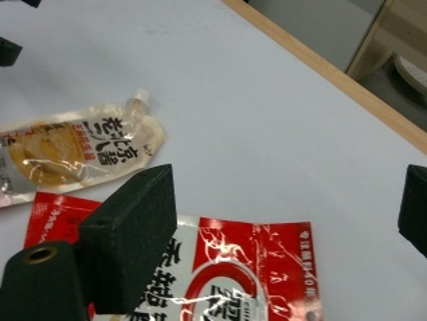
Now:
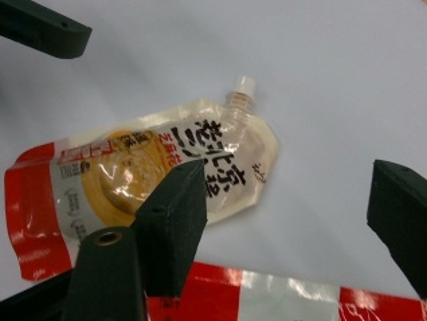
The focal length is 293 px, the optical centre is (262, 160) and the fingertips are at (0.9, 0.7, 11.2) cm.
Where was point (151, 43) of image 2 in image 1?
[69, 64]
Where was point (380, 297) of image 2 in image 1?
[226, 222]
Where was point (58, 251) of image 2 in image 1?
out of view
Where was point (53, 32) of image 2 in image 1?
out of view
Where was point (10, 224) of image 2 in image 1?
out of view
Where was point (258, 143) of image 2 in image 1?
[149, 132]
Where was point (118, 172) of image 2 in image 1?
[39, 146]
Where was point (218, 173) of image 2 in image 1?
[117, 151]
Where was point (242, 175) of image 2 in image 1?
[135, 152]
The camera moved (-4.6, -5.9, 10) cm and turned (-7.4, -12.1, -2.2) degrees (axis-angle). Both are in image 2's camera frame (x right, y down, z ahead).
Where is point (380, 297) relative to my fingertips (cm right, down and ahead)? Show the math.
Same point in image 1: (226, 222)
Lens distortion: small
Without the rotation = (226, 222) rotated by (7.4, 12.1, 2.2) degrees = (287, 183)
Parallax in y = 183 − 297 = -114 px
Pixels from centre = 183 − 160 = 23 px
Depth = (focal length × move down − pixels from centre × move ahead) / parallax = (293 × (-5.9) − 23 × 10) / (-114) = (-1728.7 − 230) / (-114) = -1958.7 / (-114) = 17.2 cm
Right of the camera = (x − centre x) × depth / focal length = (380 − 262) × 17.2 / 293 = 6.9 cm
Down from the camera = (y − centre y) × depth / focal length = (297 − 160) × 17.2 / 293 = 8.0 cm
From the fingertips = (right, down, depth) − fingertips = (6.9, 8.0, 17.2) − (0.9, 0.7, 11.2) = (6.0, 7.3, 6.0) cm
Between the fingers? no
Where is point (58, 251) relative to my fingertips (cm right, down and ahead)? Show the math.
Same point in image 1: out of view, so can't triangulate
Depth by eye ≈ 15.0 cm
Right of the camera ≈ -10.6 cm
Down from the camera ≈ 4.7 cm
From the fingertips = (right, down, depth) − fingertips = (-10.6, 4.7, 15.0) − (0.9, 0.7, 11.2) = (-11.5, 4.0, 3.8) cm
Between the fingers? no
